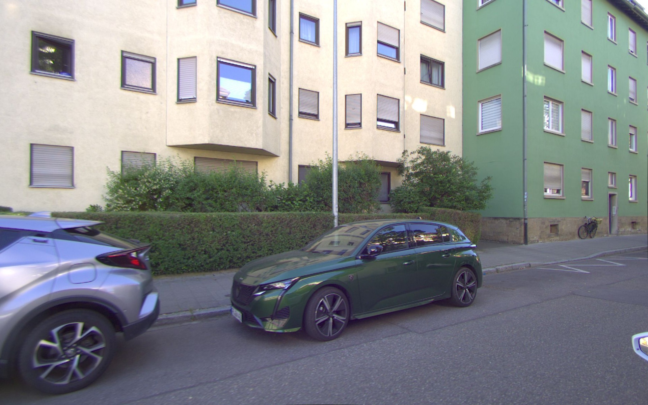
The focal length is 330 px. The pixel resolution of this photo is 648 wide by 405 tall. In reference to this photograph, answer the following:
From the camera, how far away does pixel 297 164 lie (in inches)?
482

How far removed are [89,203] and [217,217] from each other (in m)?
4.14

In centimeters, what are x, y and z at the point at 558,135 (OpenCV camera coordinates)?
(1138, -329, 1628)

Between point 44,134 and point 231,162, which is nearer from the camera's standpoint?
point 44,134

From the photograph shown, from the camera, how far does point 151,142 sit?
9.68 metres

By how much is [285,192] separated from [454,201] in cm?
599

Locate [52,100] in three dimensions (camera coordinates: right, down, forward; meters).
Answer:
(-7.01, -2.56, 8.48)

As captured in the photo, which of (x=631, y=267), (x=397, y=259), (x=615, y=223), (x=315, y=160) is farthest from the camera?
(x=615, y=223)

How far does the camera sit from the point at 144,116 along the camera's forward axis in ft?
31.4

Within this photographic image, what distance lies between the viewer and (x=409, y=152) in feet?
49.6

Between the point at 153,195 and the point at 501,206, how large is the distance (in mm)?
14087

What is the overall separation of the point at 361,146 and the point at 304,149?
2229 mm

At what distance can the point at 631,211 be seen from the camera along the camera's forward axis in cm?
2130

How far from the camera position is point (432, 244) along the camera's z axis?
5.35 metres

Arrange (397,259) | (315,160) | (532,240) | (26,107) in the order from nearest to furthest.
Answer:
(397,259), (26,107), (315,160), (532,240)

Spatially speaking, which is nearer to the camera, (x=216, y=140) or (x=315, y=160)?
(x=216, y=140)

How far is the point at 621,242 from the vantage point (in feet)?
49.9

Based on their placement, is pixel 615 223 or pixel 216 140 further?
pixel 615 223

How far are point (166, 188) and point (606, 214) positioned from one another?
23616 mm

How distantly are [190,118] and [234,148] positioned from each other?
1.49 m

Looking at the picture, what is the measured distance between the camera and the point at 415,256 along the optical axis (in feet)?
16.3

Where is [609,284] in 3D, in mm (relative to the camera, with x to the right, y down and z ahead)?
(6039, 1631, 7095)

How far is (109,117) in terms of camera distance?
9152mm
